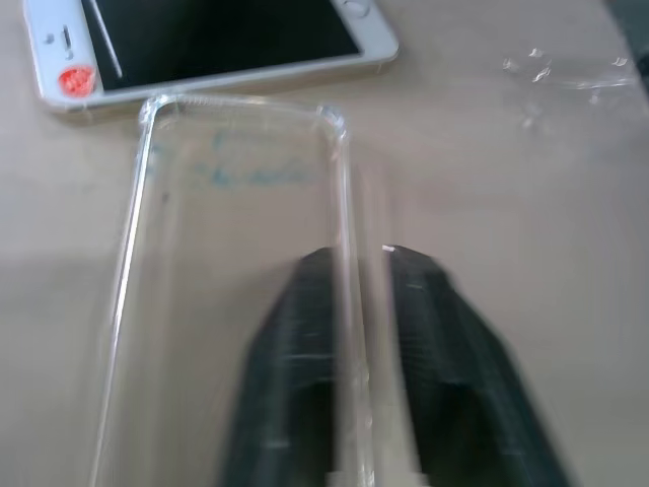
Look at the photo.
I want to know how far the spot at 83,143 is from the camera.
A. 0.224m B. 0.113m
B
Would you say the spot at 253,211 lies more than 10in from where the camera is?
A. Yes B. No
B
